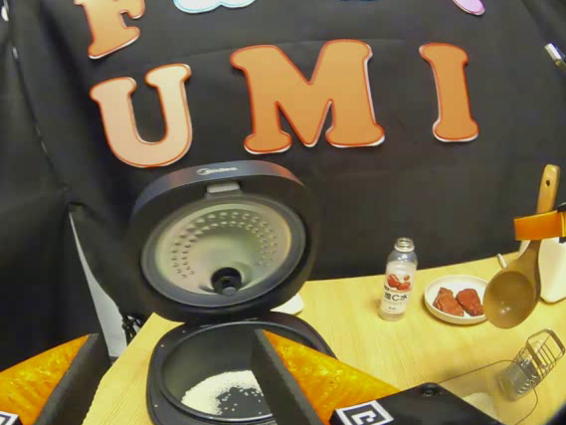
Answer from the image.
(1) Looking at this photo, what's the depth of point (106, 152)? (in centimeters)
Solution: Roughly 91.9 cm
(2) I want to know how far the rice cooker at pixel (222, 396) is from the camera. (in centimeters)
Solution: Roughly 43.9 cm
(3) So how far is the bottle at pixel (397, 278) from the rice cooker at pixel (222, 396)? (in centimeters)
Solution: Roughly 42.1 cm
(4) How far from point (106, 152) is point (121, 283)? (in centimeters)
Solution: Roughly 59.4 cm
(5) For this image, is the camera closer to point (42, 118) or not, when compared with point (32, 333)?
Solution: No
